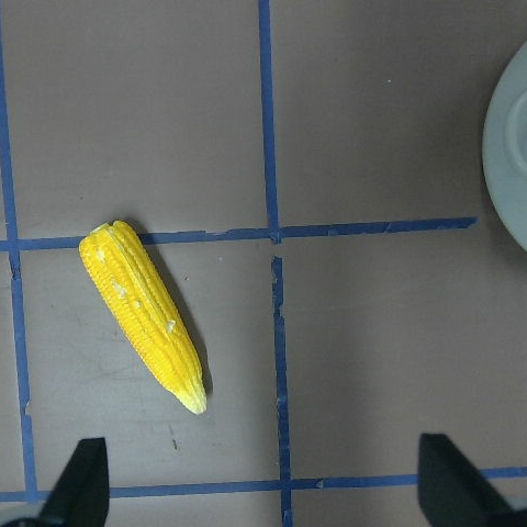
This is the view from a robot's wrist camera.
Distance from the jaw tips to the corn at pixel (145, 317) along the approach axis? 10.3 inches.
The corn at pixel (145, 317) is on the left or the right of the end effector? Left.
